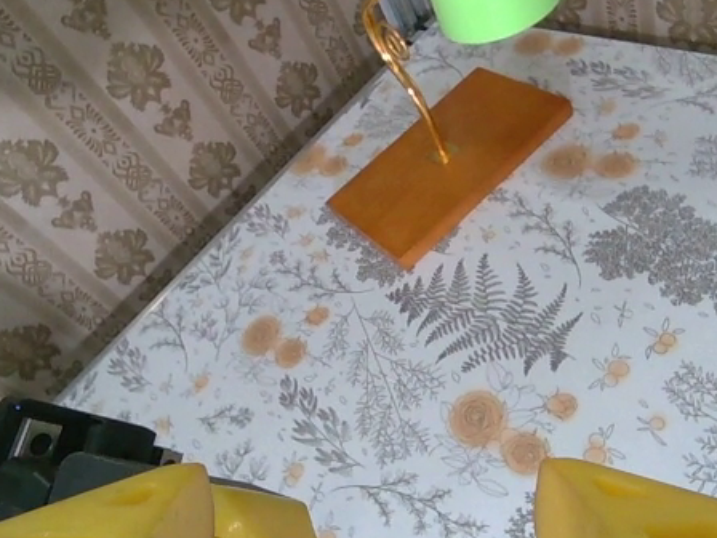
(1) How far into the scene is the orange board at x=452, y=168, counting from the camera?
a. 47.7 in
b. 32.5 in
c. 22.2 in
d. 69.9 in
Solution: c
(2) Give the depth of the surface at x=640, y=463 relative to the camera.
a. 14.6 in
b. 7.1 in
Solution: a
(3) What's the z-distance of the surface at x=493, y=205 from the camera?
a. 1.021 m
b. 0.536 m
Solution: b
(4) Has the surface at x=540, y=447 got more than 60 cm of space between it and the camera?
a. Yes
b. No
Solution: b
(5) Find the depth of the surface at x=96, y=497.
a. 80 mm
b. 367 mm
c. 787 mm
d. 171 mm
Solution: a
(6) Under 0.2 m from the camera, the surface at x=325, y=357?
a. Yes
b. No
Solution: b
